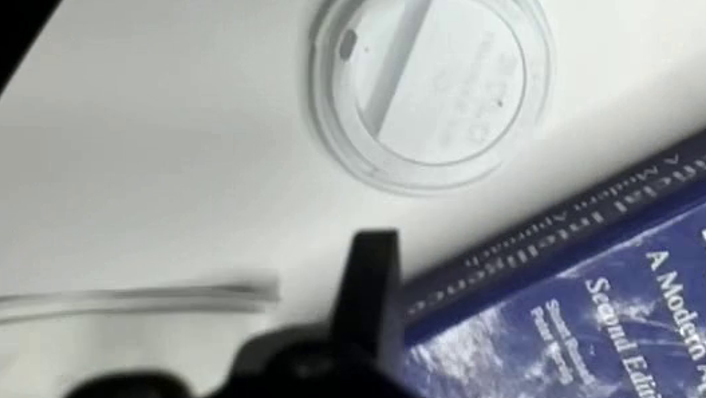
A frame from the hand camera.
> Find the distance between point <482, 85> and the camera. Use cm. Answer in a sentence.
From the lens, point <482, 85> is about 34.8cm away.
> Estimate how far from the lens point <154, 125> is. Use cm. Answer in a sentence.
The camera sees point <154, 125> at a depth of 34.9cm.
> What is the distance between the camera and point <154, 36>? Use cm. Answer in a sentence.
Point <154, 36> lies at roughly 34.1cm from the camera.
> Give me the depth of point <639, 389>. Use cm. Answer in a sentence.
From the lens, point <639, 389> is about 33.9cm away.
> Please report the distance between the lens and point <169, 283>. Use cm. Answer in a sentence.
The estimated depth of point <169, 283> from the camera is 36.3cm.
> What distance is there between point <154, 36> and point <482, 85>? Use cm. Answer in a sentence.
The distance separating point <154, 36> and point <482, 85> is roughly 11.4cm.
